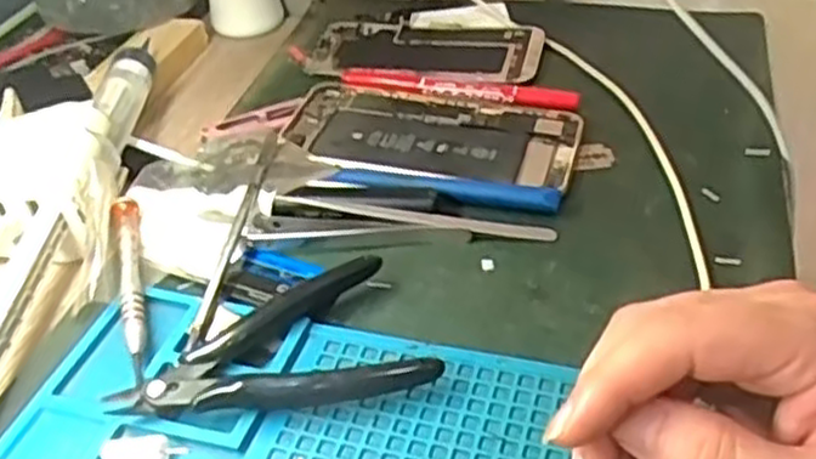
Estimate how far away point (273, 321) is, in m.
0.34
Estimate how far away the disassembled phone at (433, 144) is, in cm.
47.3
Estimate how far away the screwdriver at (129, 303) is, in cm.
37.3
